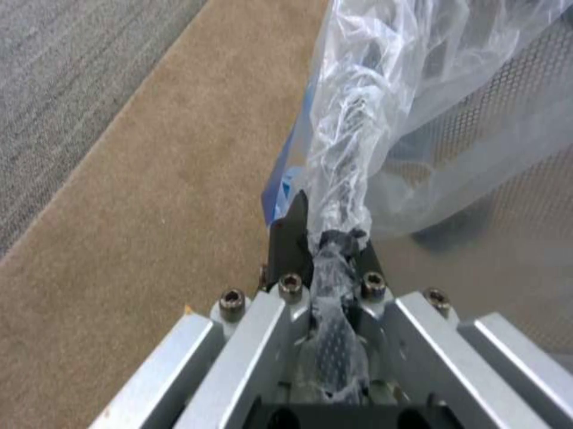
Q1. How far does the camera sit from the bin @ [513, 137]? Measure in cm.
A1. 18.2 cm

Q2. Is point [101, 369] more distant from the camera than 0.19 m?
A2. yes

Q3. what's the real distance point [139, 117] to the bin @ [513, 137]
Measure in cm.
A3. 53.1 cm

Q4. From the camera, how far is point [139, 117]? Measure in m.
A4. 0.514 m

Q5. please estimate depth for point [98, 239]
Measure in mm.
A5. 403 mm

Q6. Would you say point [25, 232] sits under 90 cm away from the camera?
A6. yes

